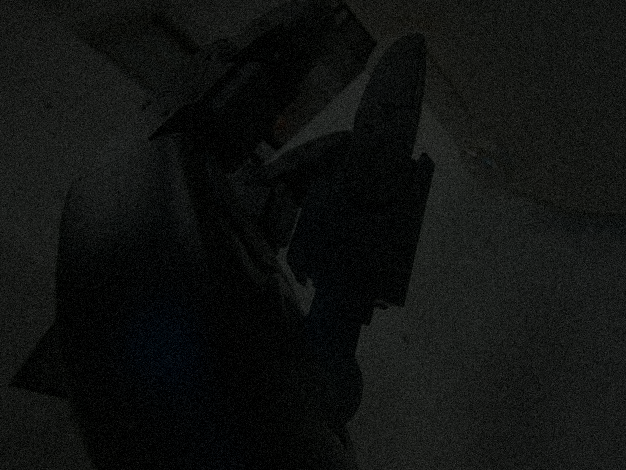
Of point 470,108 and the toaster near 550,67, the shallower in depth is the toaster near 550,67.
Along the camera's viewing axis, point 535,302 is fifteen centimetres out.
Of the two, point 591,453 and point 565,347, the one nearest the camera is point 591,453.
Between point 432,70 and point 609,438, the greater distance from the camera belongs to point 432,70.
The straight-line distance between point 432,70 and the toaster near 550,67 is five centimetres.
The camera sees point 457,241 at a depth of twenty-one centimetres.
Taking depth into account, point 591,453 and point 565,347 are four centimetres apart.
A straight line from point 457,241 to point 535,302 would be six centimetres long.
